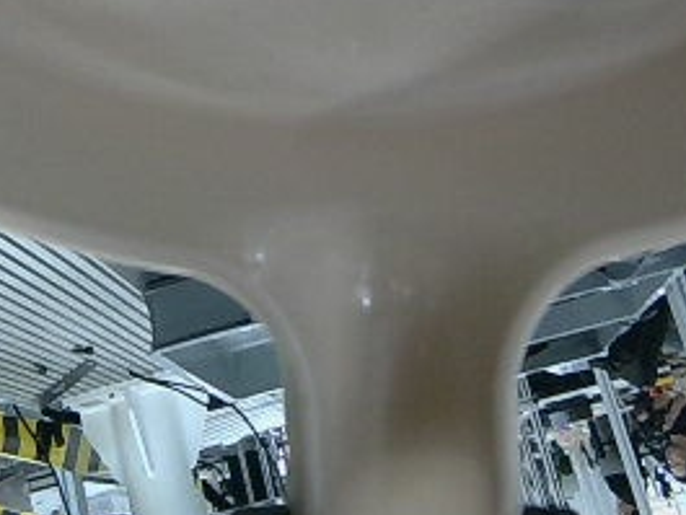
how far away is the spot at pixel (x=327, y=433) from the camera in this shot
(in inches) 5.8 in.
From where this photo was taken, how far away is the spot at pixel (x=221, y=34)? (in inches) 7.7 in.
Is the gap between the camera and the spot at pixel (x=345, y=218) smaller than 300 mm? Yes.
